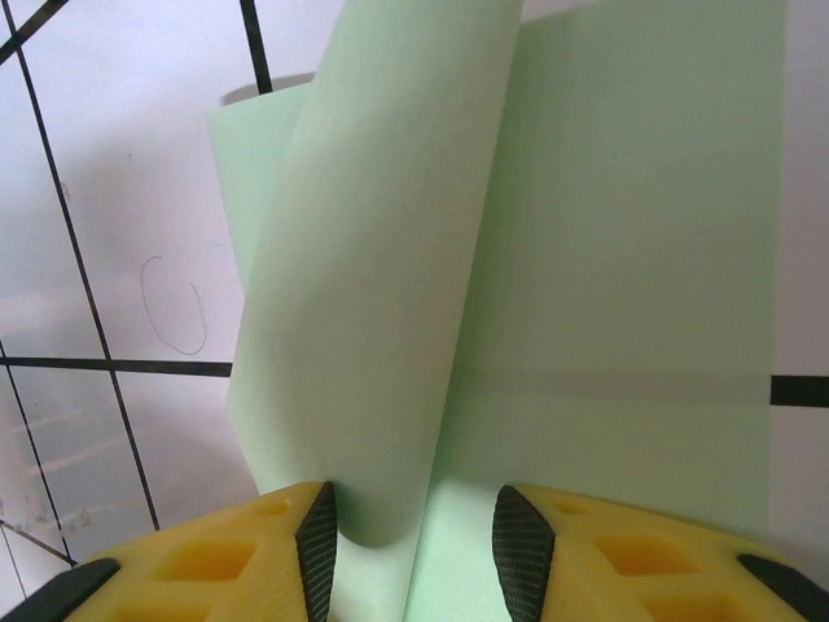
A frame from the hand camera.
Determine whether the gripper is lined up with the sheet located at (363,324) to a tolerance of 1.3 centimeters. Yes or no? no
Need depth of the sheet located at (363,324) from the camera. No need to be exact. 10 centimeters
